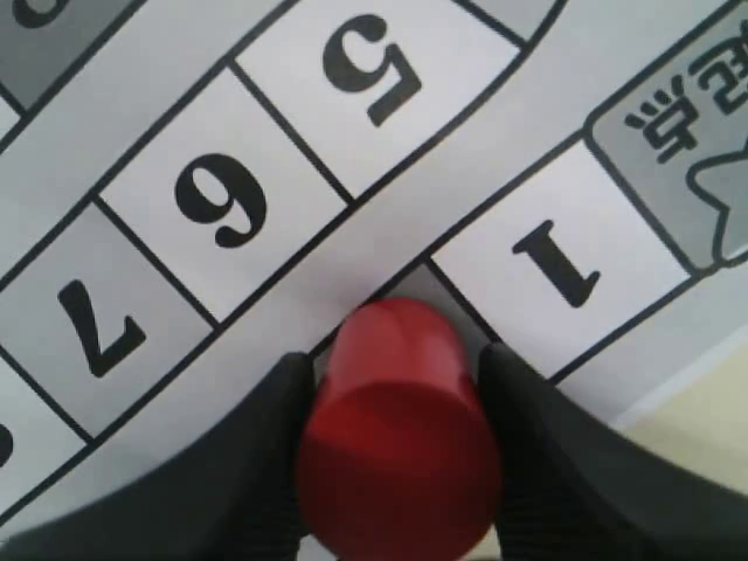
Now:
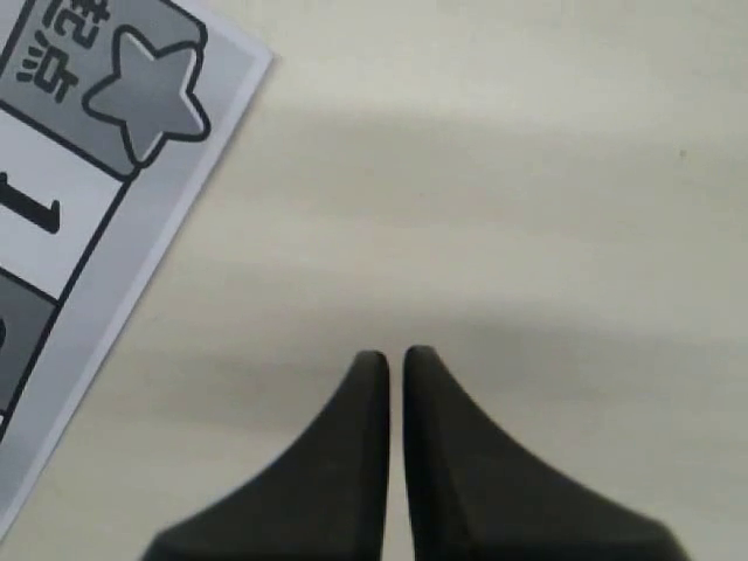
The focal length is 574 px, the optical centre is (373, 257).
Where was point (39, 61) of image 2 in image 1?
[661, 109]
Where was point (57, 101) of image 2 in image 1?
[660, 160]
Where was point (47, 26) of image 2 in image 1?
[691, 73]
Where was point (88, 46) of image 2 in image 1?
[727, 111]
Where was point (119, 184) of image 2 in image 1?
[685, 276]
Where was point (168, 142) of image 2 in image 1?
out of view
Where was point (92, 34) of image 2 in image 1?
[739, 100]
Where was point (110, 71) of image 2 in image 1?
[739, 148]
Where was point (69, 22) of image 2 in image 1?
[719, 79]
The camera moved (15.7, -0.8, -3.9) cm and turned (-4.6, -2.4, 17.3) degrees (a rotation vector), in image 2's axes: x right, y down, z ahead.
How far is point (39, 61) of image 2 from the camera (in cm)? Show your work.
Same point in image 1: (661, 109)
Lens distortion: small
Without the rotation = (661, 109) rotated by (4.6, 2.4, -17.3) degrees = (633, -32)
Parallax in x = 633 - 39 = 594 px
Pixels from centre = 633 - 373 = 260 px
Depth = (focal length * move right - pixels from centre * move ahead) / parallax = (574 * 15.7 - 260 * (-3.9)) / 594 = (9011.8 - (-1014)) / 594 = 10025.8 / 594 = 16.9 cm
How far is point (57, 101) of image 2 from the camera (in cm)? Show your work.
Same point in image 1: (660, 160)
Lens distortion: small
Without the rotation = (660, 160) rotated by (4.6, 2.4, -17.3) degrees = (646, 21)
Parallax in x = 646 - 57 = 589 px
Pixels from centre = 646 - 373 = 273 px
Depth = (focal length * move right - pixels from centre * move ahead) / parallax = (574 * 15.7 - 273 * (-3.9)) / 589 = (9011.8 - (-1064.7)) / 589 = 10076.5 / 589 = 17.1 cm
